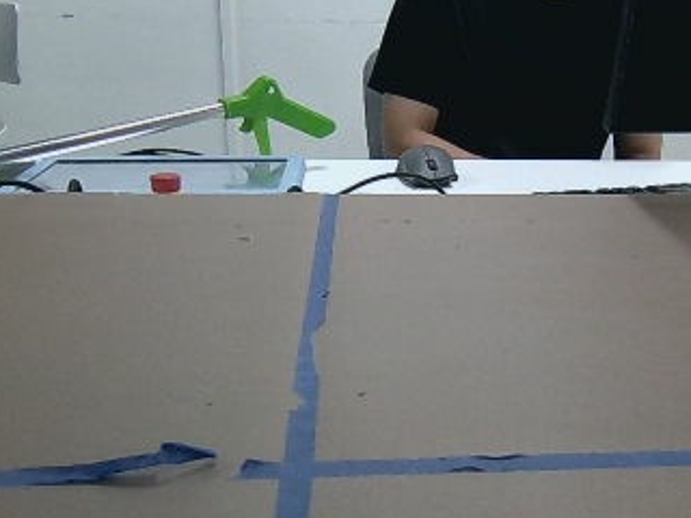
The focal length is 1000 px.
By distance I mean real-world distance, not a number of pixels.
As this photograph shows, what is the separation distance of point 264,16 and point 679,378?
226.6 centimetres

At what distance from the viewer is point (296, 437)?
1.123 ft

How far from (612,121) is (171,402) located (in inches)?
19.28

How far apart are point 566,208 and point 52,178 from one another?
642 mm

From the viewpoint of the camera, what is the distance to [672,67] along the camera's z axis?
0.74 meters

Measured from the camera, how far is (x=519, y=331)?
17.26 inches

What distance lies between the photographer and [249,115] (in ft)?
4.07

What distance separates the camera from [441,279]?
1.687 ft

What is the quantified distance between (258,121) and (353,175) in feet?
0.43

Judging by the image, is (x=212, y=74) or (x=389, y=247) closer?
(x=389, y=247)

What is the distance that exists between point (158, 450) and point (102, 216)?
0.33m

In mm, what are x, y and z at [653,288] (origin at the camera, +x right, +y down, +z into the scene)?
(158, 14, 499)

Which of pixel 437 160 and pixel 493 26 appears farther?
pixel 493 26

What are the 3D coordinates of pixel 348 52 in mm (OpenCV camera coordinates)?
(13, -510, 2559)

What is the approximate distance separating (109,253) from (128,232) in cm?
4.3

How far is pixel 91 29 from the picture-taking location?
8.347ft

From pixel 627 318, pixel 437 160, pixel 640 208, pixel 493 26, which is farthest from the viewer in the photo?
pixel 493 26

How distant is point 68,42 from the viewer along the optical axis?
8.373ft

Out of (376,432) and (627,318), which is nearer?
(376,432)

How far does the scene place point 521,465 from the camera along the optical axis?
1.040ft

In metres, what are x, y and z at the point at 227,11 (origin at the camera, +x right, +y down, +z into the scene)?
(-0.277, -0.592, 2.530)

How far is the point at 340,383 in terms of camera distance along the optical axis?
1.264ft

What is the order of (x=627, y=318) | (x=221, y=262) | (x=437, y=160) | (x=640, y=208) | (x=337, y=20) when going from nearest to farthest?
(x=627, y=318) < (x=221, y=262) < (x=640, y=208) < (x=437, y=160) < (x=337, y=20)
